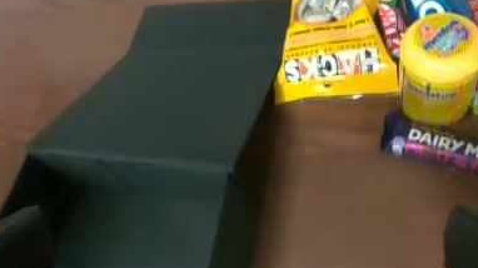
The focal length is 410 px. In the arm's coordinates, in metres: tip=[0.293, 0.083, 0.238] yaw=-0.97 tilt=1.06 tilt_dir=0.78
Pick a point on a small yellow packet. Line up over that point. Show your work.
Small yellow packet: at (338, 64)
Where the gripper would land: below the image
Error right in the image ≈ 0.024 m
Error up in the image ≈ 0.203 m
Image right, in the arm's axes = (cos(yaw), sin(yaw)) = (cos(-0.97), sin(-0.97)) = (0.565, -0.825)
Image up, in the arm's axes = (-sin(yaw), cos(yaw)) = (0.825, 0.565)
Move = error right · image right + error up · image up = 0.024 · (0.565, -0.825) + 0.203 · (0.825, 0.565) = (0.181, 0.095) m
Target = tip + move = (0.293, 0.083) + (0.181, 0.095) = (0.474, 0.178) m
Length of the move = √(0.181² + 0.095²) = 0.204 m
Lined up to begin with (within 0.02 m)? 0.204 ≥ 0.02, so no
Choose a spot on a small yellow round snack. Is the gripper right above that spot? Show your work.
Small yellow round snack: at (443, 45)
Where the gripper would land: below the image
Error right in the image ≈ 0.097 m
Error up in the image ≈ 0.159 m
Image right, in the arm's axes = (cos(yaw), sin(yaw)) = (cos(-0.97), sin(-0.97)) = (0.565, -0.825)
Image up, in the arm's axes = (-sin(yaw), cos(yaw)) = (0.825, 0.565)
Move = error right · image right + error up · image up = 0.097 · (0.565, -0.825) + 0.159 · (0.825, 0.565) = (0.186, 0.010) m
Target = tip + move = (0.293, 0.083) + (0.186, 0.010) = (0.479, 0.093) m
Length of the move = √(0.186² + 0.010²) = 0.186 m
Lined up (within 0.02 m)? 0.186 ≥ 0.02, so no
